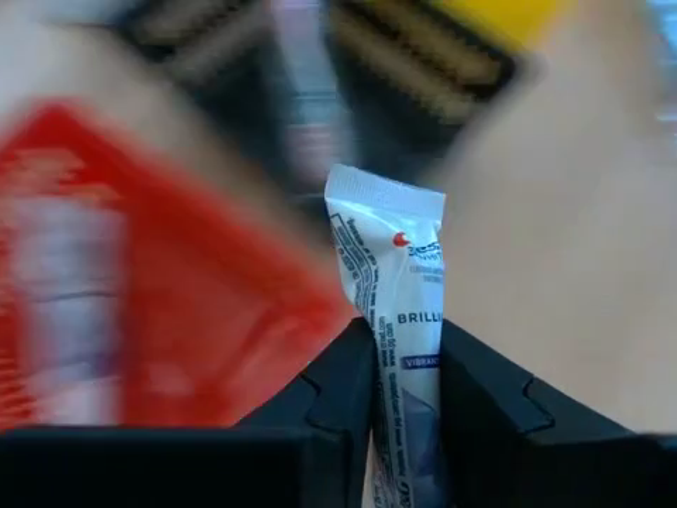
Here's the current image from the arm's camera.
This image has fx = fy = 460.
Which lies at the greater depth: the small white toothpaste tube at pixel (388, 261) or point (145, 345)? Return JSON.
Answer: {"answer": "point (145, 345)"}
For this image, is point (274, 133) less than 6 in away from the camera? Return JSON.
Answer: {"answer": false}
Camera-to-point (497, 195) range? Report lengths in inches. A rough figure will do. Return JSON.
Answer: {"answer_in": 9}
How far off is point (577, 179) from the small white toothpaste tube at pixel (388, 261)? Report lengths in inches. A rough figure will do. Return JSON.
Answer: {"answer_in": 7}
Can you tell if point (342, 466) is closer to the camera than point (222, 287)? Return JSON.
Answer: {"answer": true}
